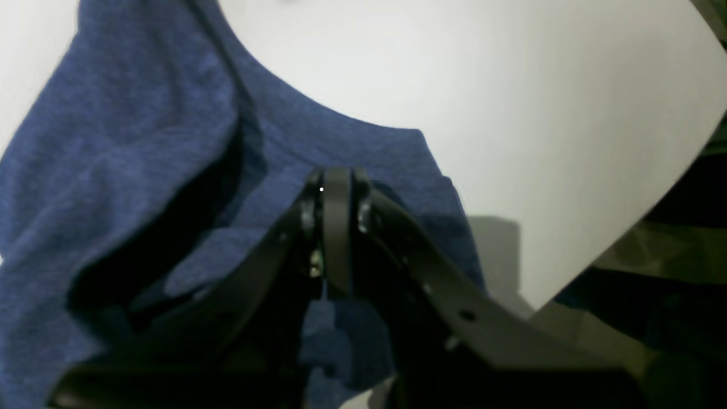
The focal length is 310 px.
Weighing pixel (317, 45) against pixel (456, 328) for camera distance, the nearer is pixel (456, 328).
From pixel (317, 45) to pixel (161, 288) it is 0.132m.
From where the picture was taken, pixel (579, 255) is about 0.144m away.
Relative to the camera, pixel (511, 112) sits at a depth of 0.146m.
